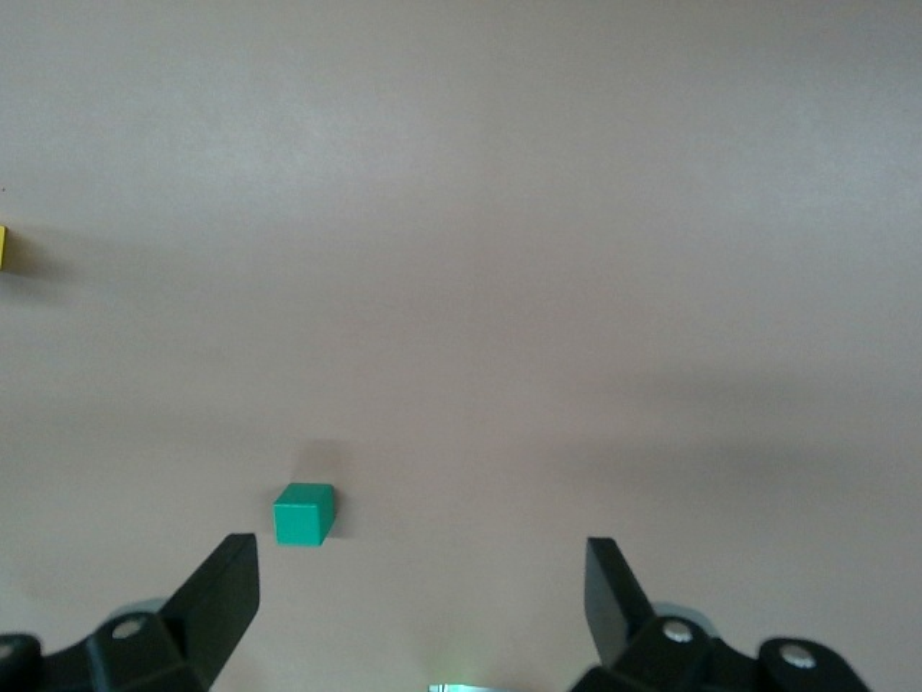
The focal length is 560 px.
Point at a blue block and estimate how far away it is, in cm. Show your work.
Pixel: (303, 511)
Edges: (303, 483), (303, 545)
Size in the image = 545 − 483 = 62 px
True size ≈ 6.6 cm
Distance from the camera = focal length × true size ÷ size in the image = 560 × 6.6 ÷ 62 = 59.6 cm
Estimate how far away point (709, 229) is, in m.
0.541
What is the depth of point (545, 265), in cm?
55.8
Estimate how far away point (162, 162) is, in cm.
55.8
